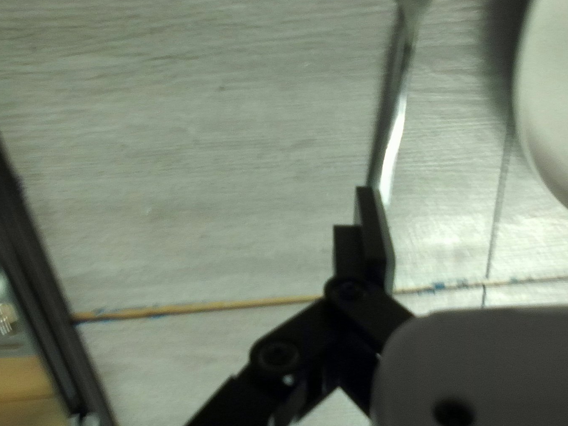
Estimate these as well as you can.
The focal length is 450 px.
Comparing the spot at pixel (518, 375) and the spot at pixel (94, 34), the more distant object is the spot at pixel (94, 34).
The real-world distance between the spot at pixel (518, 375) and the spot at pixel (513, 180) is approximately 23.2 centimetres.
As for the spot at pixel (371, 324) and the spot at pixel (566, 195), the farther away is the spot at pixel (566, 195).
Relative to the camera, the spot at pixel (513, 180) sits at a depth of 26.8 centimetres.
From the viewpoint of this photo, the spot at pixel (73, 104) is 24.6 centimetres away.
